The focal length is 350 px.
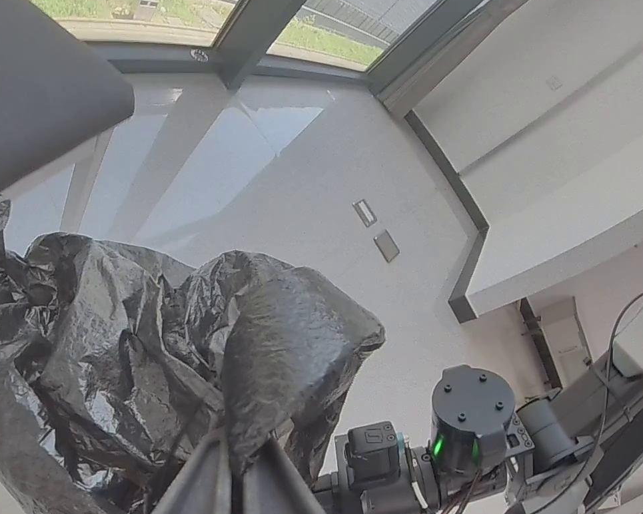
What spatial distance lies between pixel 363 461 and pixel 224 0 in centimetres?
129.3

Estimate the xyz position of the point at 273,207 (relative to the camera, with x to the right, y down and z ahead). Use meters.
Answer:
(-0.147, -0.156, 1.076)

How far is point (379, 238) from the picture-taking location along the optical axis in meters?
1.473

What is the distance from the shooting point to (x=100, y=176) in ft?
2.237

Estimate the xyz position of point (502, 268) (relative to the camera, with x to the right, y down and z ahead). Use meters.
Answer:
(0.913, 0.060, 1.708)

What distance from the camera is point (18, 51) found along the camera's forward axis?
212 millimetres

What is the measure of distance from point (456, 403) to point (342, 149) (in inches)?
58.90

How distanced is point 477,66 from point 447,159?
2.335 ft

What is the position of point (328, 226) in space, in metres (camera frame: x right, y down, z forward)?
(0.028, -0.110, 1.247)

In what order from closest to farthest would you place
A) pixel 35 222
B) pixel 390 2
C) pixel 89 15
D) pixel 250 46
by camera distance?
1. pixel 35 222
2. pixel 89 15
3. pixel 250 46
4. pixel 390 2

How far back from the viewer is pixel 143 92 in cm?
88.6

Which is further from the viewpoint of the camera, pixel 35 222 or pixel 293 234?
pixel 293 234

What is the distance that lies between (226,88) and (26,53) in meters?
1.056

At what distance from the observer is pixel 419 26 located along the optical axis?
2062 mm

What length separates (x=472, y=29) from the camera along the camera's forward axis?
1.968 metres

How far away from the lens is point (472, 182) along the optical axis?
103.51 inches

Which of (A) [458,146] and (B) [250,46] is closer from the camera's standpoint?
(B) [250,46]

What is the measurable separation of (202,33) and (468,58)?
2013 mm

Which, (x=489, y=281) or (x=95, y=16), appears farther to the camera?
(x=489, y=281)

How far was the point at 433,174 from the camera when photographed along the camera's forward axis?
8.084 ft

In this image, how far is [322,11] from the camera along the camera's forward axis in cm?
135.5

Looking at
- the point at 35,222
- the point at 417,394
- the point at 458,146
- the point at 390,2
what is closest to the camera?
the point at 35,222

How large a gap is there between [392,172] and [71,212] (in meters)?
1.721
